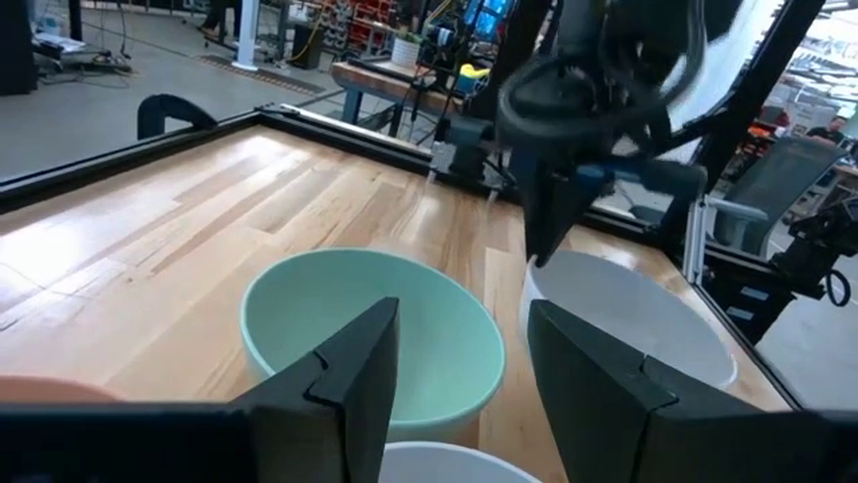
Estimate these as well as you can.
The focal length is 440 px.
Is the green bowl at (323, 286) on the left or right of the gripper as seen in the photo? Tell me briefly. Left.
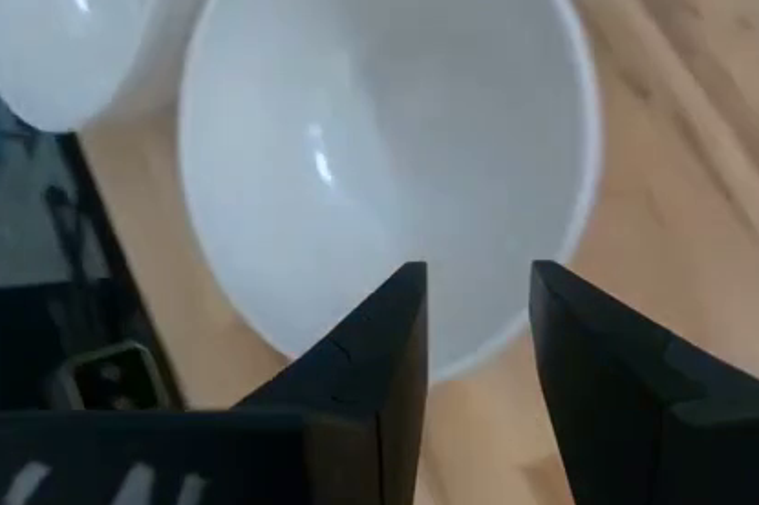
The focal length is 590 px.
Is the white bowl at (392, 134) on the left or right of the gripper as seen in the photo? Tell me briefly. Left.
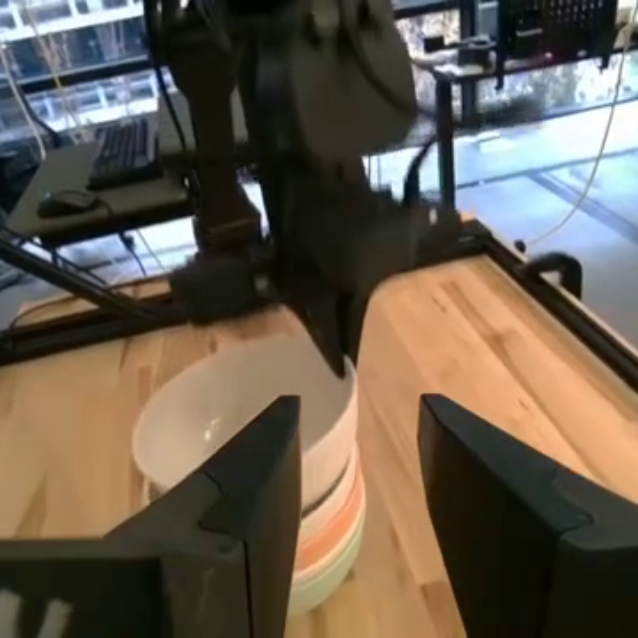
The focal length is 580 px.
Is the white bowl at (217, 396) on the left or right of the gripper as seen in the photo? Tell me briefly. Left.
